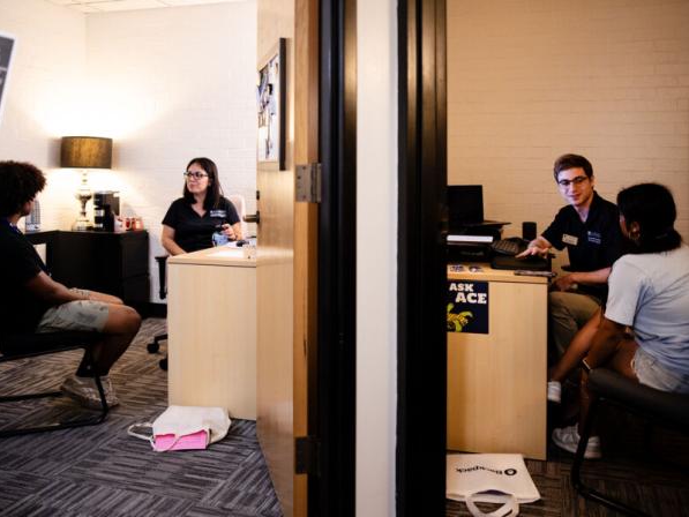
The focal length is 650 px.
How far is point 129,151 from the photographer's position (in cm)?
537

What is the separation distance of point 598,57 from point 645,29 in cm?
31

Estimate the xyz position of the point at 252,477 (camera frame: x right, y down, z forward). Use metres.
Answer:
(-0.35, 0.83, 2.47)

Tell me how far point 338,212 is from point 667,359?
1305 millimetres

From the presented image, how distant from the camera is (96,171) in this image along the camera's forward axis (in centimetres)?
542

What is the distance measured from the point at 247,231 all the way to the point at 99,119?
5.86ft

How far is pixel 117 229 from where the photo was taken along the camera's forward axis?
5127mm

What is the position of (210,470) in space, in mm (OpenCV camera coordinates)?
(-521, 824, 2523)

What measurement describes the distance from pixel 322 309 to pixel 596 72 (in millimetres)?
3203

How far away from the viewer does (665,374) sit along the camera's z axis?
7.27 ft

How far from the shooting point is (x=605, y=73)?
4142 mm

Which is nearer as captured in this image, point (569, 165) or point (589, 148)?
point (569, 165)

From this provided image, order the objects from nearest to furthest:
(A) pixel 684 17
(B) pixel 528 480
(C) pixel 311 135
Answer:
(C) pixel 311 135 < (B) pixel 528 480 < (A) pixel 684 17

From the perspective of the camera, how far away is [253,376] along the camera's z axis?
301 centimetres

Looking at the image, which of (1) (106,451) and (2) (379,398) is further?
(1) (106,451)

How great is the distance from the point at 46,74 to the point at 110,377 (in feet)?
8.72

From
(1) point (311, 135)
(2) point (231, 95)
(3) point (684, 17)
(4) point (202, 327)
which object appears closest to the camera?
(1) point (311, 135)

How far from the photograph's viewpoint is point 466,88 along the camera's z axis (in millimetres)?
4380

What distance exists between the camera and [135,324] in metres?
3.25

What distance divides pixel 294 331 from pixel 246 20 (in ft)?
12.2

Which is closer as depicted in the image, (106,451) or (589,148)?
(106,451)

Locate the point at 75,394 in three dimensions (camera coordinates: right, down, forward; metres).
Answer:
(-1.31, 0.66, 3.15)

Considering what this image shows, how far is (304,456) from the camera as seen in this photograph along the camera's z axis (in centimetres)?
182
